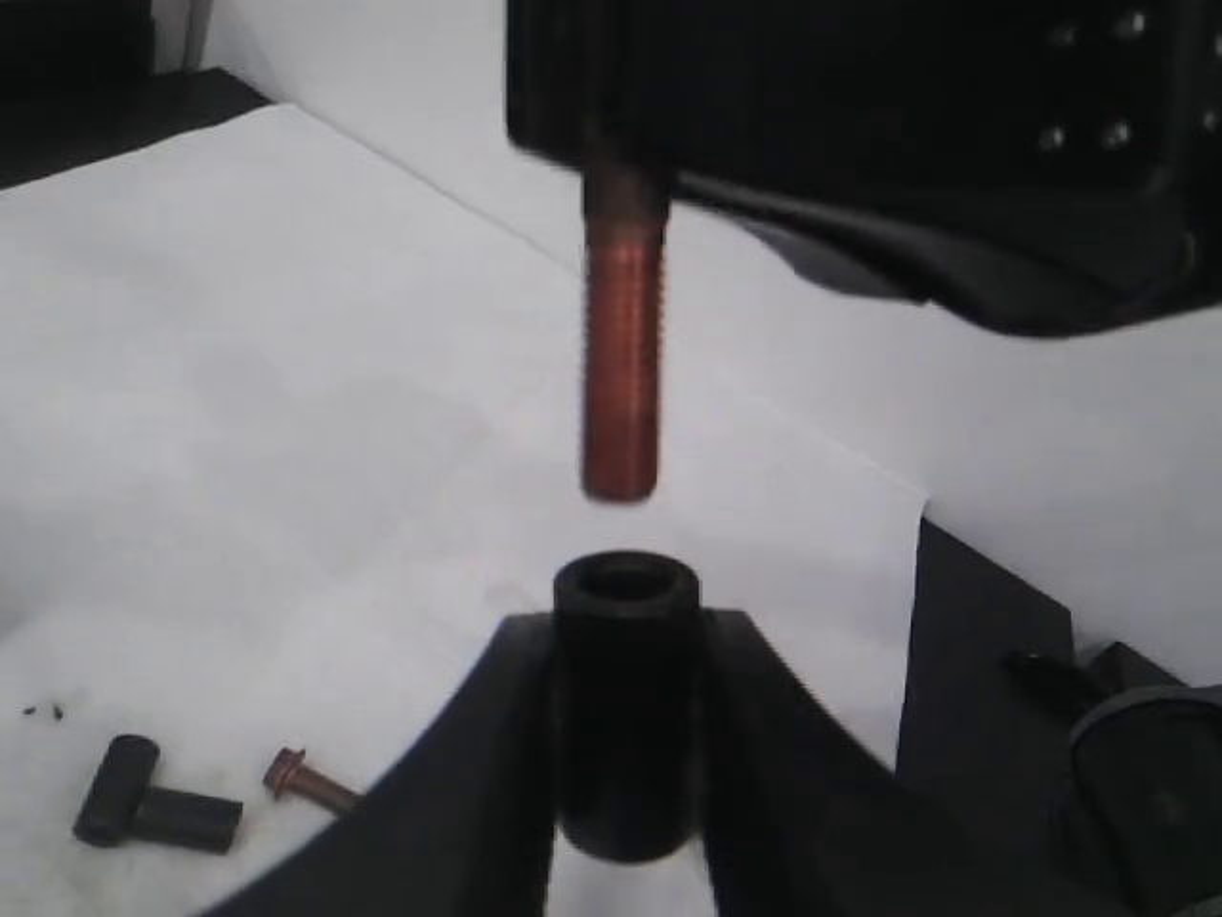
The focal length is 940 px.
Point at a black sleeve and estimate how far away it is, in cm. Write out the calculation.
Location: (625, 747)
Endpoints: (627, 551), (627, 862)
Size in pixels = 862 - 551 = 311 px
Real size: about 3.4 cm
Distance = focal length * real size / size in pixels = 940 * 3.4 / 311 = 10.3 cm
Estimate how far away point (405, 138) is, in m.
0.690
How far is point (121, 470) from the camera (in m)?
0.432
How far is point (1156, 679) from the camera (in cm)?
65.4
